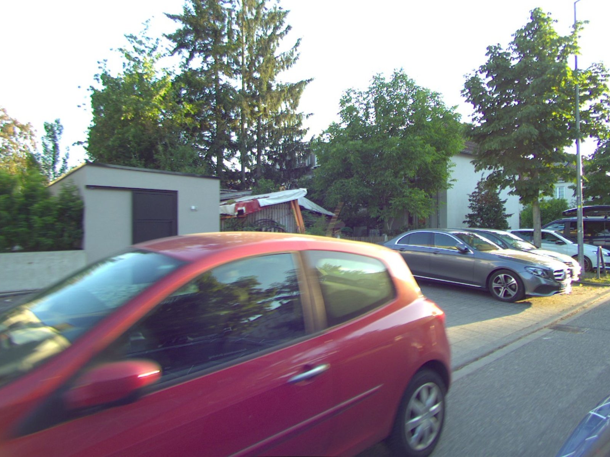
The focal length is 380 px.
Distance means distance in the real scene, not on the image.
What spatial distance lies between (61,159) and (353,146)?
13.1 metres

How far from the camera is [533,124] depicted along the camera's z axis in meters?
10.4

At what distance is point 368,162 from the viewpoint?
59.6ft

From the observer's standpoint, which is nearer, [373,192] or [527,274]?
[527,274]

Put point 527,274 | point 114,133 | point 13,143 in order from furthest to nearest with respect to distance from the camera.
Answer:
point 13,143, point 114,133, point 527,274

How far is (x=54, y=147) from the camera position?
53.9 feet

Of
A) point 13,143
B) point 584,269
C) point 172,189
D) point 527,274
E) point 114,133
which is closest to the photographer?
point 527,274

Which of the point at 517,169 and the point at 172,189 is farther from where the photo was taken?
the point at 517,169

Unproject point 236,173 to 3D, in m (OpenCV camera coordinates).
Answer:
(-4.73, -3.66, 26.04)

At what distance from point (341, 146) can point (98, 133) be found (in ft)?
40.4

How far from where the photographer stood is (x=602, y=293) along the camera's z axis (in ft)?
29.5

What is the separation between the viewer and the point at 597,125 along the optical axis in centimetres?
1254

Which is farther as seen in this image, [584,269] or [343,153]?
[343,153]

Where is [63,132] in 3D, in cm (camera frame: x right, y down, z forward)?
(-1082, -415, 1670)

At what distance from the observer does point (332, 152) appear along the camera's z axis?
17577 millimetres

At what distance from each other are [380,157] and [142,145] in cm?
1170

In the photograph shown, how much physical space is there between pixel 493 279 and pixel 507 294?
15.8 inches

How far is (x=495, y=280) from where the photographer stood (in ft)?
27.0

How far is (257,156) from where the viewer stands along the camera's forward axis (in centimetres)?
2794

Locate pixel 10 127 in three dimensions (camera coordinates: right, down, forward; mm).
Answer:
(-36374, -12056, 45879)

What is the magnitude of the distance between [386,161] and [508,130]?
916cm

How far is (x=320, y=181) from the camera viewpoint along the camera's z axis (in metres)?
20.6

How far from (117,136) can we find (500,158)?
55.8 ft
